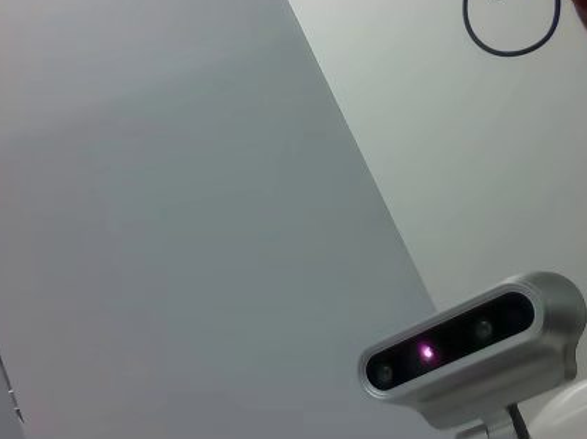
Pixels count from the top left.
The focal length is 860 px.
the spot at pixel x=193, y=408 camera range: 851 millimetres
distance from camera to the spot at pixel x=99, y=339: 866 millimetres
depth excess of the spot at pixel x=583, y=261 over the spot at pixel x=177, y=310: 1518 millimetres
